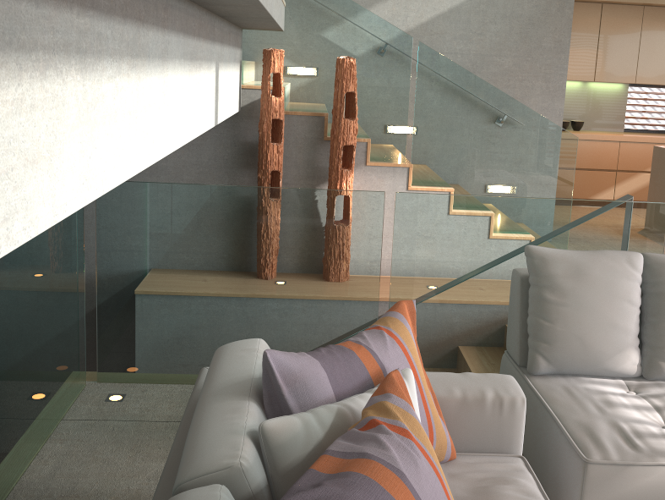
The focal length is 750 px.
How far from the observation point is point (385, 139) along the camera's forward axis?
218 inches

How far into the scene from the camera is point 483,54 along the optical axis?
669cm

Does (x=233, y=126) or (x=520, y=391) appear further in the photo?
(x=233, y=126)

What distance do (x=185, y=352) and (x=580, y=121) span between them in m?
7.28

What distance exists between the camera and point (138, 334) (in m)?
3.62

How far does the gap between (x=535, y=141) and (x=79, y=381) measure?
12.0 feet

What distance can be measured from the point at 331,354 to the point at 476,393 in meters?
0.61

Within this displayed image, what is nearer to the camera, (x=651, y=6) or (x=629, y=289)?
(x=629, y=289)

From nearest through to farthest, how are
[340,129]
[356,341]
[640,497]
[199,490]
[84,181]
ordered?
[199,490]
[84,181]
[356,341]
[640,497]
[340,129]

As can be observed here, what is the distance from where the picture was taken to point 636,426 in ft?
8.25

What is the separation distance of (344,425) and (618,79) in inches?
334

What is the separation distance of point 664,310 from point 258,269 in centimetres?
178

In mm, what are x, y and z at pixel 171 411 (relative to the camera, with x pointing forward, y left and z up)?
(3404, 715, -713)

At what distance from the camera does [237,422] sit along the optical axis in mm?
1670

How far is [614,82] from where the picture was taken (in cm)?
905

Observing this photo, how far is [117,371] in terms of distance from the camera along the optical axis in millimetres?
3659

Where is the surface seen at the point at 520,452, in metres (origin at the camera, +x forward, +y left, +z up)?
(2.35, -0.58, -0.63)

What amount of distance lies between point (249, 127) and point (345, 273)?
2193 mm

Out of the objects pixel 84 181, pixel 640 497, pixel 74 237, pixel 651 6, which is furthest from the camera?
pixel 651 6

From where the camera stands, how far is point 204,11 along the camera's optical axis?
3.38 metres

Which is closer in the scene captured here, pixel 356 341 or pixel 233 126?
pixel 356 341

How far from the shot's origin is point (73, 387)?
3435 millimetres

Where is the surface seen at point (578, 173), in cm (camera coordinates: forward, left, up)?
(905, -303, 93)
